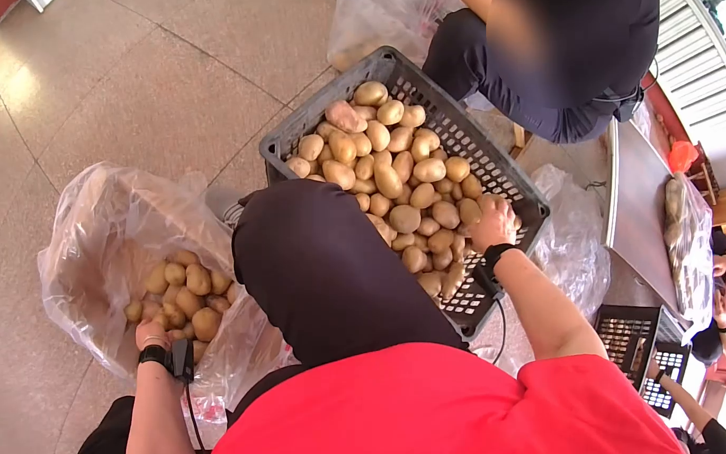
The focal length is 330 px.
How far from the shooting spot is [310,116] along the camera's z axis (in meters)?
0.556

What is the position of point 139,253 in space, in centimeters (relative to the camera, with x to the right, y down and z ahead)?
(-51.2, 4.7, 62.0)

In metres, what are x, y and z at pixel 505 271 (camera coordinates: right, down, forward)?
(0.223, 0.065, 0.470)

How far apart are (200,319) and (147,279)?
0.192 metres

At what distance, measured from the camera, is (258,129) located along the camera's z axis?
0.772m

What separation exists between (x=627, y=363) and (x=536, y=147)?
779mm

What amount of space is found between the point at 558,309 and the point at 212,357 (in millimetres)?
543

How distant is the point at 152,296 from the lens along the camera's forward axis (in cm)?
62.7

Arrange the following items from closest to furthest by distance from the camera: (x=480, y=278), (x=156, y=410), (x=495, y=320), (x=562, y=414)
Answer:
(x=562, y=414) < (x=156, y=410) < (x=480, y=278) < (x=495, y=320)

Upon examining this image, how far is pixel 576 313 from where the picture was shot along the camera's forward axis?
0.346m

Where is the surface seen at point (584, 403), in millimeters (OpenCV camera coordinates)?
(169, 126, 175)

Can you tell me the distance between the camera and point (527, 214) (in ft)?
2.060

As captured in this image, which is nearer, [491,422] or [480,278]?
[491,422]

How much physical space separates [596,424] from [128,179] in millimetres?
727

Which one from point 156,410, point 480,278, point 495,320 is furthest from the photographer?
point 495,320

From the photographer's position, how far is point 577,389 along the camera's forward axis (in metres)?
0.199

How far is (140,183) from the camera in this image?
0.505m

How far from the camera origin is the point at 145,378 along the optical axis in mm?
343

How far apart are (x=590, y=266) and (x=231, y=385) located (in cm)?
103.6

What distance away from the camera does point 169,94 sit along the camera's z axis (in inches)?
28.80

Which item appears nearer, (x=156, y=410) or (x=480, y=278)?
(x=156, y=410)

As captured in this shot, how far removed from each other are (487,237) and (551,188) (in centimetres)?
49.6
